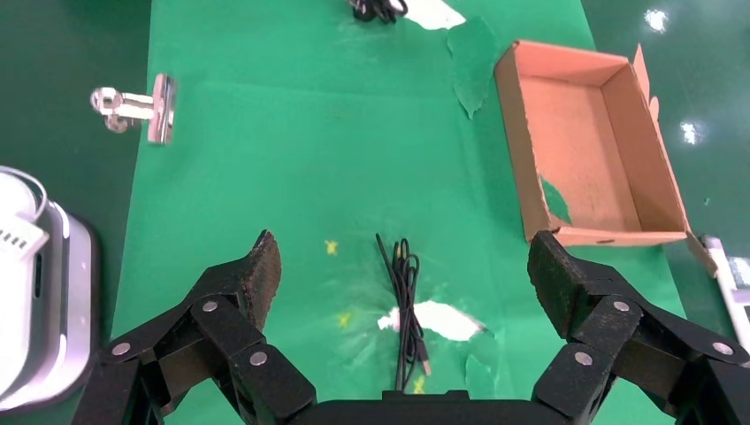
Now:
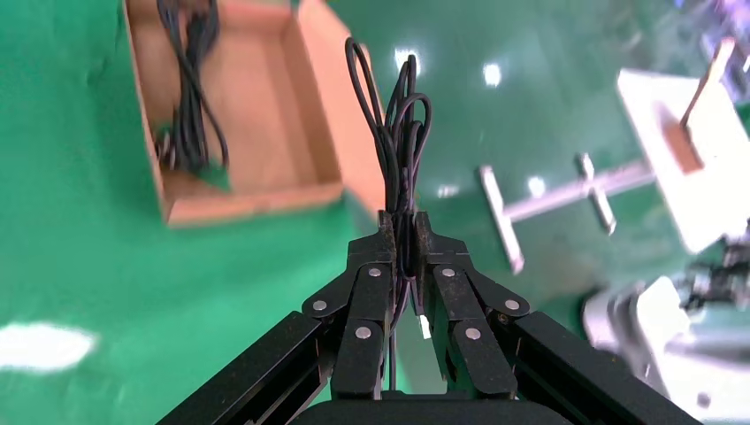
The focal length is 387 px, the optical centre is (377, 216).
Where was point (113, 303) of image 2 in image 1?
[491, 300]
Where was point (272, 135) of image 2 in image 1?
[600, 178]
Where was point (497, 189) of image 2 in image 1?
out of view
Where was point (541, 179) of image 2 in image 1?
out of view
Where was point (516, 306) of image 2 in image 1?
on the gripper
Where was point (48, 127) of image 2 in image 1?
[451, 153]
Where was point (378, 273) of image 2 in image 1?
on the gripper
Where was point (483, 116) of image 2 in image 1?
out of view
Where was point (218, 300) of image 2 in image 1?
hidden
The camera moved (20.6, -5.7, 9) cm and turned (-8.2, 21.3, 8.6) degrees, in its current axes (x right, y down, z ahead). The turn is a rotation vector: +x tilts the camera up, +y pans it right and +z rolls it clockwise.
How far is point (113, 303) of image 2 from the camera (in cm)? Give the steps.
Same point in image 1: (491, 300)
Lens distortion: small
Corrected for the turn = (491, 300) rotated by (8.2, -21.3, -8.6) degrees = (350, 234)
Shift in x = 350 − 113 = 237 px
Pixels from centre = 350 − 377 = -27 px
Depth = (focal length × move right − pixels from centre × move ahead) / shift = (387 × 20.6 − (-27) × 9) / 237 = (7972.2 − (-243)) / 237 = 8215.2 / 237 = 34.7 cm
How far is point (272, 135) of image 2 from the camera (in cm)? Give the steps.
Same point in image 1: (600, 178)
Lens distortion: small
Corrected for the turn = (600, 178) rotated by (8.2, -21.3, -8.6) degrees = (429, 109)
Shift in x = 429 − 272 = 157 px
Pixels from centre = 429 − 377 = 52 px
Depth = (focal length × move right − pixels from centre × move ahead) / shift = (387 × 20.6 − 52 × 9) / 157 = (7972.2 − 468) / 157 = 7504.2 / 157 = 47.8 cm
